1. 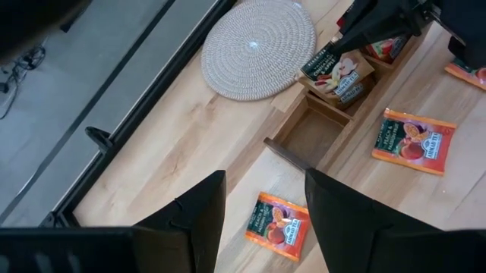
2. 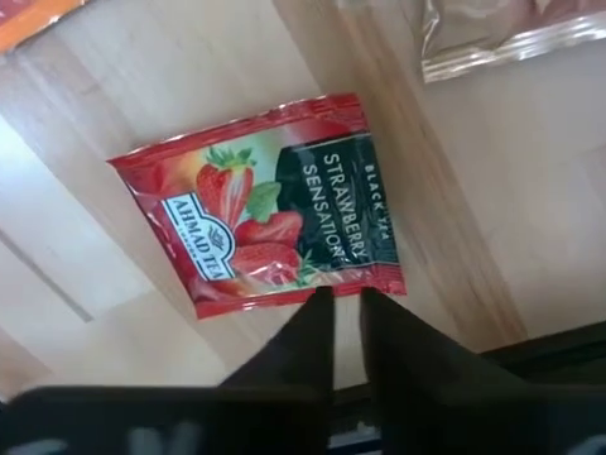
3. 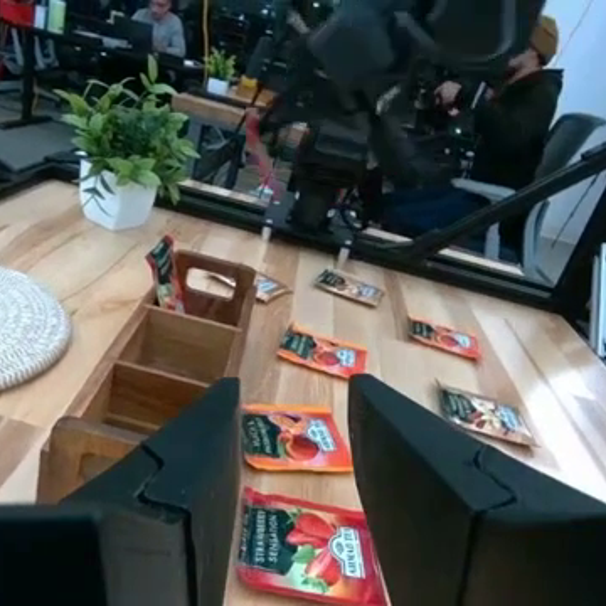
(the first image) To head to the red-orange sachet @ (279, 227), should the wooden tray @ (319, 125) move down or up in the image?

down

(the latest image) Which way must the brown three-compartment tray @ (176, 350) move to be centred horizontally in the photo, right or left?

right

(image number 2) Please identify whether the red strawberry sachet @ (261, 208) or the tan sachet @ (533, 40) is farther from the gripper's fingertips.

the tan sachet

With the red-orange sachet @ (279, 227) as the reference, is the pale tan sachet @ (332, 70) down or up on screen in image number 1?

up

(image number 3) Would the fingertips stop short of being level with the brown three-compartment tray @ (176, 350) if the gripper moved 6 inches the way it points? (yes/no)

yes

